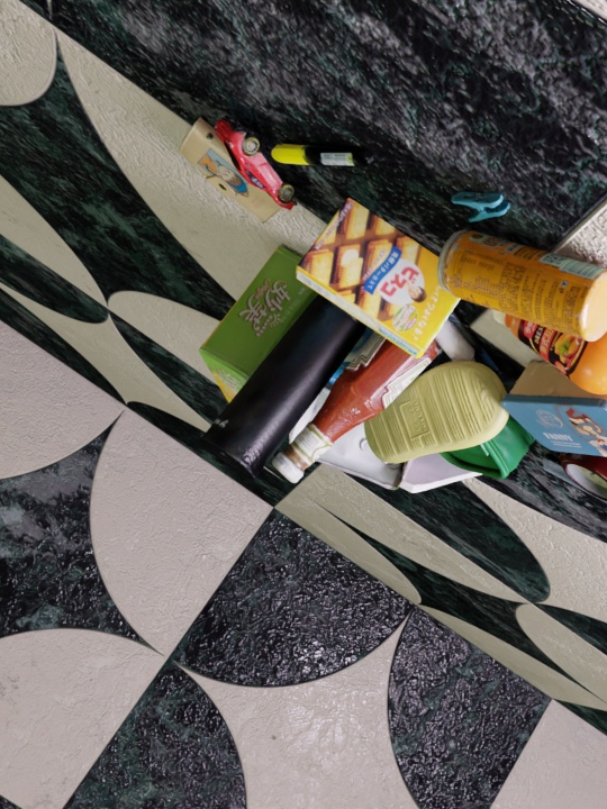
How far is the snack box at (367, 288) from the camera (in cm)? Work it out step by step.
Edges: (318, 237), (446, 322)
Actual size across the line of sight: about 14.2 cm
Size in the image = sqrt((446 - 318)^2 + (322 - 237)^2) = 154 px
Focal length: about 1030 px
Distance from the camera = focal length * actual size / size in the image = 1030 * 14.2 / 154 = 95.0 cm
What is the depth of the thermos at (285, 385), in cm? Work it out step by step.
Edges: (343, 310), (227, 459)
Actual size across the line of sight: about 19.8 cm
Size in the image = sqrt((343 - 227)^2 + (459 - 310)^2) = 189 px
Distance from the camera = focal length * actual size / size in the image = 1030 * 19.8 / 189 = 107.9 cm
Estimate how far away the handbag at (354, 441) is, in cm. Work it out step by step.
Edges: (317, 397), (396, 488)
Actual size across the line of sight: about 14.9 cm
Size in the image = sqrt((396 - 317)^2 + (488 - 397)^2) = 121 px
Distance from the camera = focal length * actual size / size in the image = 1030 * 14.9 / 121 = 126.8 cm
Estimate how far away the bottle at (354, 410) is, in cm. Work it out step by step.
Edges: (278, 472), (433, 341)
Actual size across the line of sight: about 20.9 cm
Size in the image = sqrt((433 - 278)^2 + (472 - 341)^2) = 203 px
Distance from the camera = focal length * actual size / size in the image = 1030 * 20.9 / 203 = 106.0 cm
